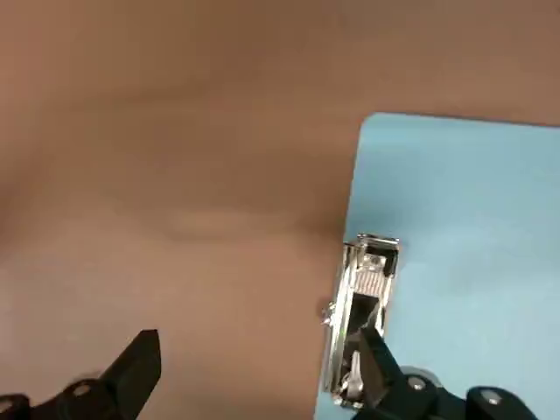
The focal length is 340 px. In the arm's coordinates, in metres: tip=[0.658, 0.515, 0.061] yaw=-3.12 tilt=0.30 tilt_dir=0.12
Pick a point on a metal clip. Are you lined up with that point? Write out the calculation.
Metal clip: at (366, 275)
Spot straight below the gripper: (293, 288)
Error right in the image ≈ 0.042 m
Error up in the image ≈ 0.013 m
Image right, in the arm's axes = (cos(yaw), sin(yaw)) = (cos(-3.12), sin(-3.12)) = (-1.000, -0.022)
Image up, in the arm's axes = (-sin(yaw), cos(yaw)) = (0.022, -1.000)
Move = error right × image right + error up × image up = 0.042 × (-1.000, -0.022) + 0.013 × (0.022, -1.000) = (-0.042, -0.014) m
Target = tip + move = (0.658, 0.515) + (-0.042, -0.014) = (0.616, 0.501) m
Length of the move = √((-0.042)² + (-0.014)²) = 0.044 m
Lined up (within 0.02 m)? 0.044 ≥ 0.02, so no
